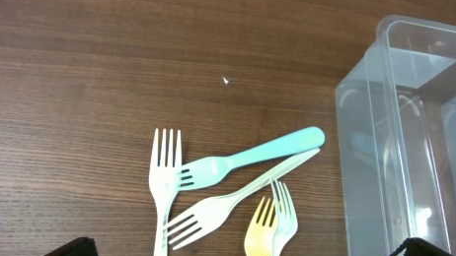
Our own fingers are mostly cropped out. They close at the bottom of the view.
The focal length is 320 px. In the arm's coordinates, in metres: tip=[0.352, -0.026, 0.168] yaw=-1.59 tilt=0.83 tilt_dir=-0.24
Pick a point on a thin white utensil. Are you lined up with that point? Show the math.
Thin white utensil: pixel (199, 220)
Spot straight below the gripper: (197, 254)
Error right in the image ~ 0.000 m
Error up in the image ~ 0.027 m
Image right, in the arm's axes = (cos(yaw), sin(yaw)) = (cos(-1.59), sin(-1.59)) = (-0.019, -1.000)
Image up, in the arm's axes = (-sin(yaw), cos(yaw)) = (1.000, -0.019)
Move = error right * image right + error up * image up = 0.000 * (-0.019, -1.000) + 0.027 * (1.000, -0.019) = (0.027, -0.001) m
Goal = tip + move = (0.352, -0.026) + (0.027, -0.001) = (0.379, -0.027) m
Distance to move = sqrt(0.027**2 + (-0.001)**2) = 0.027 m
Lined up (within 0.02 m)? 0.027 >= 0.02, so no
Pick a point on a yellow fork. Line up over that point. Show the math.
Yellow fork: pixel (259, 237)
Spot straight below the gripper: (197, 254)
Error right in the image ~ 0.052 m
Error up in the image ~ 0.014 m
Image right, in the arm's axes = (cos(yaw), sin(yaw)) = (cos(-1.59), sin(-1.59)) = (-0.019, -1.000)
Image up, in the arm's axes = (-sin(yaw), cos(yaw)) = (1.000, -0.019)
Move = error right * image right + error up * image up = 0.052 * (-0.019, -1.000) + 0.014 * (1.000, -0.019) = (0.013, -0.052) m
Goal = tip + move = (0.352, -0.026) + (0.013, -0.052) = (0.365, -0.078) m
Distance to move = sqrt(0.013**2 + (-0.052)**2) = 0.054 m
Lined up to begin with (within 0.02 m)? 0.054 >= 0.02, so no
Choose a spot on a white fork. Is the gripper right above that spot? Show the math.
White fork: pixel (163, 178)
Spot straight below the gripper: (197, 254)
Error right in the image ~ -0.032 m
Error up in the image ~ 0.060 m
Image right, in the arm's axes = (cos(yaw), sin(yaw)) = (cos(-1.59), sin(-1.59)) = (-0.019, -1.000)
Image up, in the arm's axes = (-sin(yaw), cos(yaw)) = (1.000, -0.019)
Move = error right * image right + error up * image up = -0.032 * (-0.019, -1.000) + 0.060 * (1.000, -0.019) = (0.061, 0.031) m
Goal = tip + move = (0.352, -0.026) + (0.061, 0.031) = (0.413, 0.005) m
Distance to move = sqrt(0.061**2 + 0.031**2) = 0.068 m
Lined up (within 0.02 m)? 0.068 >= 0.02, so no
